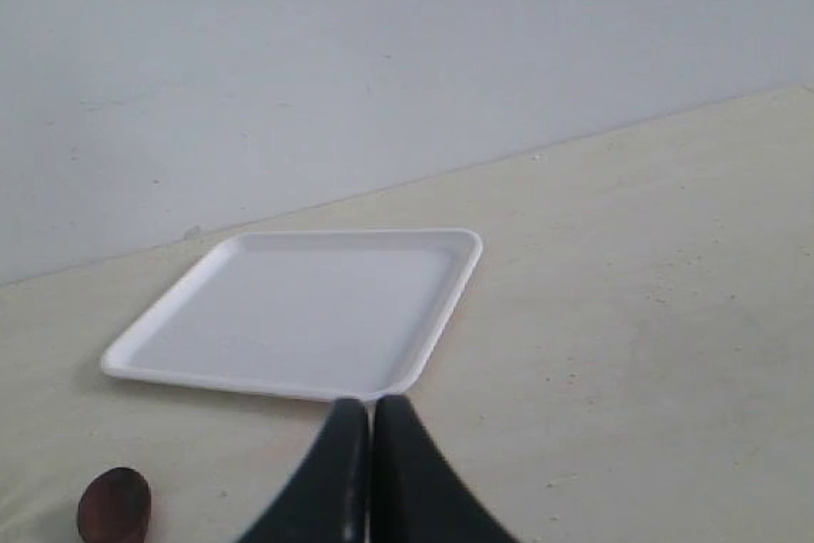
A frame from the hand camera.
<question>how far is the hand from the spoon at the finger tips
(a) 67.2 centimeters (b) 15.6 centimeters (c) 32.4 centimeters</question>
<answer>c</answer>
